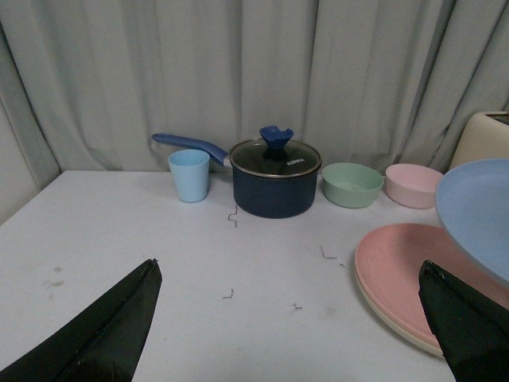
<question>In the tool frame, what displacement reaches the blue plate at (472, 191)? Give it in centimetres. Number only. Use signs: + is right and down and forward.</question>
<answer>(27.4, 12.9, 27.7)</answer>
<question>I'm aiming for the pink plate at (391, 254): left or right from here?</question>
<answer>right</answer>
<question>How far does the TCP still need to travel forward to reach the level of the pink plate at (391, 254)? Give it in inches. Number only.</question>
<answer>11.2</answer>
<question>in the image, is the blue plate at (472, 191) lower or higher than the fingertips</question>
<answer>Higher</answer>
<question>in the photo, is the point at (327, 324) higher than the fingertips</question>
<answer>No</answer>
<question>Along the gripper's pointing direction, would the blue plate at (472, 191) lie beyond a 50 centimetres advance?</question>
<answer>No</answer>
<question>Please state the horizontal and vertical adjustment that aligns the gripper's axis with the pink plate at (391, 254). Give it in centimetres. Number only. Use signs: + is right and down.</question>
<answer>(19.6, 24.1)</answer>
